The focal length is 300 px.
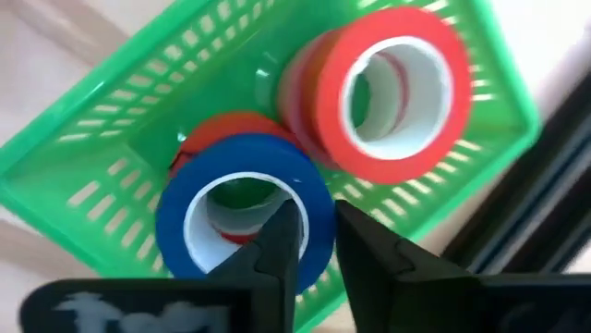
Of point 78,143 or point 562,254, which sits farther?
point 562,254

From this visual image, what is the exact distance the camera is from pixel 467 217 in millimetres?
193

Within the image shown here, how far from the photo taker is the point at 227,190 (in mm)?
151

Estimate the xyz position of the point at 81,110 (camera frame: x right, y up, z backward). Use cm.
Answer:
(-6.4, 1.7, -9.0)

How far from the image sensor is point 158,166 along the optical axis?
0.465ft

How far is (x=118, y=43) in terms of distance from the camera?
129mm

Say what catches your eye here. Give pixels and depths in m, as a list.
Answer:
- blue tape roll (242, 219): 0.139 m

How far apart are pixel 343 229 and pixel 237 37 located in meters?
0.095

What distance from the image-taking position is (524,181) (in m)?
0.182

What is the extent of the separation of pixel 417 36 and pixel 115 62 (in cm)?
9.3

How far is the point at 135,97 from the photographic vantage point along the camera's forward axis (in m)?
0.116

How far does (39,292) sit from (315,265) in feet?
0.250

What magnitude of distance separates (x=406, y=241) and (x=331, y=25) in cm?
11.0

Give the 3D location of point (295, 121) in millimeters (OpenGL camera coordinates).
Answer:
(1, 18, -118)

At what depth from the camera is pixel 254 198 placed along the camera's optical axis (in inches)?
6.12

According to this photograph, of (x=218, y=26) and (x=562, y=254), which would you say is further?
(x=562, y=254)

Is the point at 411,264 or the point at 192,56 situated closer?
the point at 411,264

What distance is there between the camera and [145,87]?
0.115m
